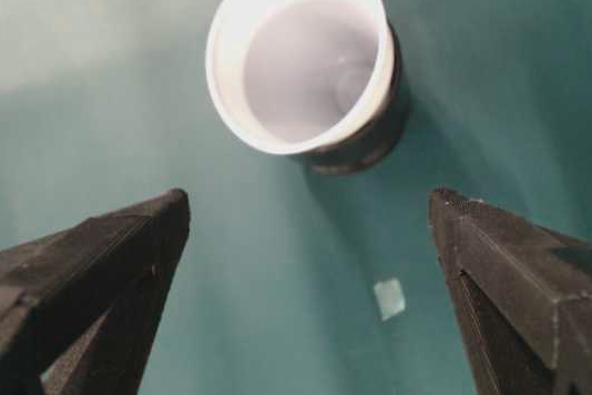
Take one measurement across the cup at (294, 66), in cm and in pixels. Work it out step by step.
Real size ≈ 7.6 cm
Edge pixels: (211, 96), (392, 33)
Apparent size = √((392 - 211)² + (96 - 33)²) = 192 px
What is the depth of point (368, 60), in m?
0.336
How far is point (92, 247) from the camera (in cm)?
8.4
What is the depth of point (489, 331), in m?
0.104
